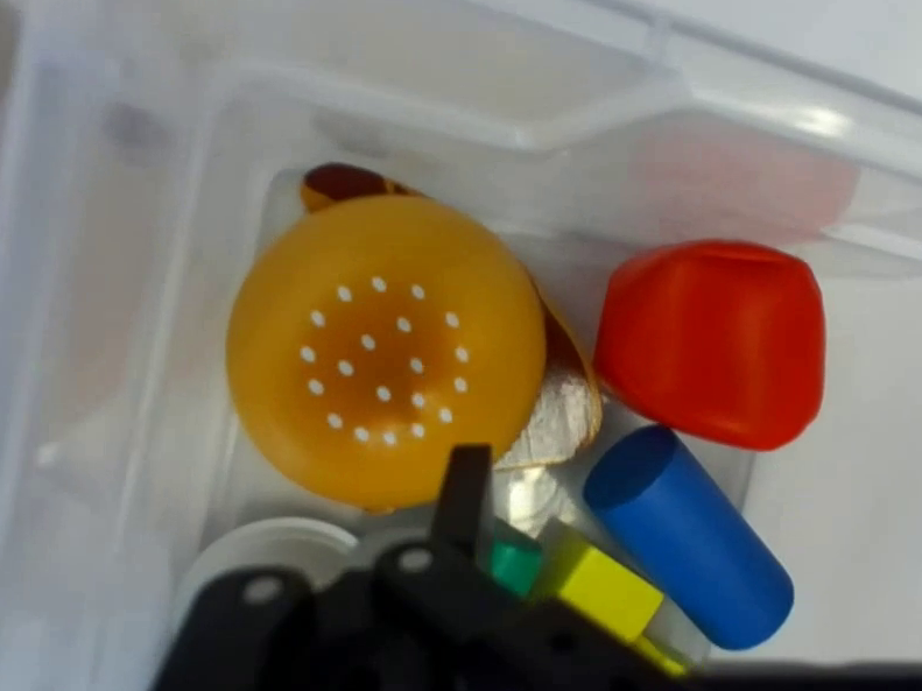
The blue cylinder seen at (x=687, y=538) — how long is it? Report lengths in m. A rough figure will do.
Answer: Somewhere around 0.07 m.
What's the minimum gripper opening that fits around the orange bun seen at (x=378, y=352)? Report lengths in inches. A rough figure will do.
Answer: 3 in wide.
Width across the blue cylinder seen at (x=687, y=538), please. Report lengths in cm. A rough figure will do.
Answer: Roughly 3 cm.
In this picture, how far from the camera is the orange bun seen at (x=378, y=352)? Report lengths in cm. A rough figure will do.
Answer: Its depth is about 18 cm.
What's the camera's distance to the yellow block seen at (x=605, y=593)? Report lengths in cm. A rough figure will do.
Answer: Roughly 22 cm from the viewpoint.
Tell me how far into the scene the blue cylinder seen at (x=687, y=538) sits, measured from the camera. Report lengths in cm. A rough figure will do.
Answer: The camera is 22 cm from the blue cylinder seen at (x=687, y=538).
